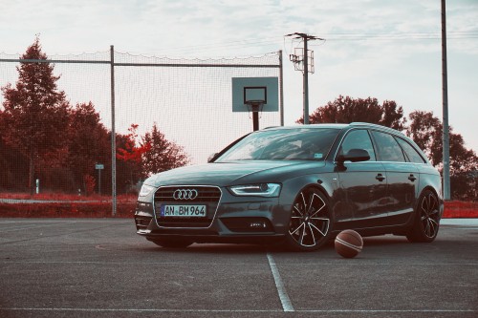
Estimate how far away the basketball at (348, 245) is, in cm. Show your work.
Edge pixels: (334, 243), (363, 243)
Physical span ≈ 29.5 cm
Span in the image = 363 - 334 = 29 px
Focal length ≈ 850 px
Distance from the camera = focal length * physical span / span in the image = 850 * 29.5 / 29 = 864.7 cm
